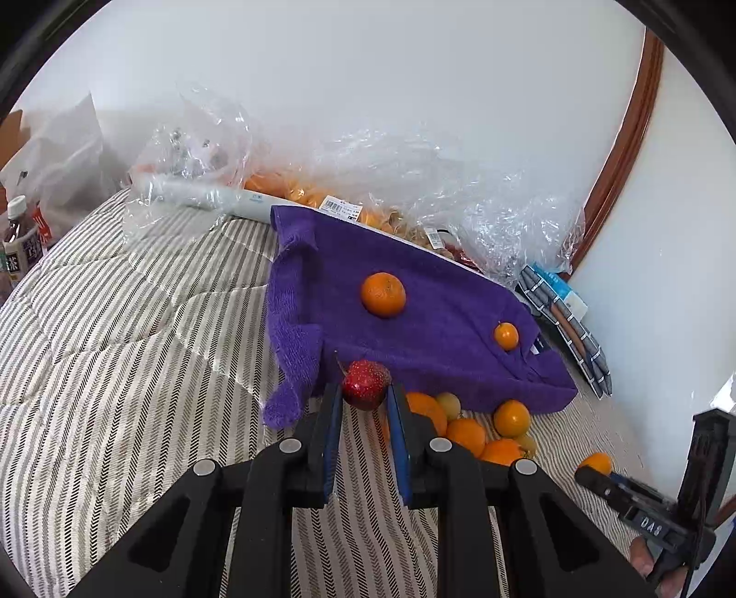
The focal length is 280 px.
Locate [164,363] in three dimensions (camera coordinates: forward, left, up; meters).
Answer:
(0.140, 0.121, -0.027)

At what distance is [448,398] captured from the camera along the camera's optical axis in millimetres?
191

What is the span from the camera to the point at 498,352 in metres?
0.297

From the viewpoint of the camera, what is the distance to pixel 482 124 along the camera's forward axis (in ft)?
1.364

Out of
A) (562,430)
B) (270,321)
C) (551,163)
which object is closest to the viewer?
(270,321)

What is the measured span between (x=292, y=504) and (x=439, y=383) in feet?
0.476

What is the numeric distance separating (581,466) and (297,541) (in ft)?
0.745

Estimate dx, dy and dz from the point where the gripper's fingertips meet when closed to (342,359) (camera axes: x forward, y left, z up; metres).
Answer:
(0.032, 0.012, 0.012)

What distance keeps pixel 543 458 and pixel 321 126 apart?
20.98 inches

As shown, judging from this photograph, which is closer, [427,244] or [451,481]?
[451,481]

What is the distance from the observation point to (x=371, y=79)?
13.43 inches

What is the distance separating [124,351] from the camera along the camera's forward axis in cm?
12.9

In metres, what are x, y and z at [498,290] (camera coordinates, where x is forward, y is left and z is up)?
(0.396, -0.206, 0.043)

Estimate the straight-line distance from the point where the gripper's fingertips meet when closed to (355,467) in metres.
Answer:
0.053

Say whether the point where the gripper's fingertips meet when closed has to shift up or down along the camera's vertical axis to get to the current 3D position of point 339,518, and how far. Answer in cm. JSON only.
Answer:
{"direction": "down", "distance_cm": 6.8}

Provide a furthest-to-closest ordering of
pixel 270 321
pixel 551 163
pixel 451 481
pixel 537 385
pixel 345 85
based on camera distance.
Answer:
1. pixel 551 163
2. pixel 345 85
3. pixel 537 385
4. pixel 270 321
5. pixel 451 481

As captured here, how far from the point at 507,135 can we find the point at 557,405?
1.682 ft

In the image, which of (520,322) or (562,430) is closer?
(562,430)

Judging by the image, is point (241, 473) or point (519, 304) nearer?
point (241, 473)

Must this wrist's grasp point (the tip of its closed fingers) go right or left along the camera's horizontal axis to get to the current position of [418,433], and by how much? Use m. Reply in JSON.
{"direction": "right", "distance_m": 0.018}

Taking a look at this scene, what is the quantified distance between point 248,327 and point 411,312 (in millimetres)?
165

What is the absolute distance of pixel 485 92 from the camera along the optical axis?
370 millimetres

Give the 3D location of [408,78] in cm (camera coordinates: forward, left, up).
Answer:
(34.7, -7.7, 41.1)

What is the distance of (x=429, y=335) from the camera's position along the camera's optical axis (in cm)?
27.3

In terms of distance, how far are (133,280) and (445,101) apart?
1.749ft

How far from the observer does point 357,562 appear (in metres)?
0.101

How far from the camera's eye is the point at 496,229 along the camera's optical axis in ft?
1.427
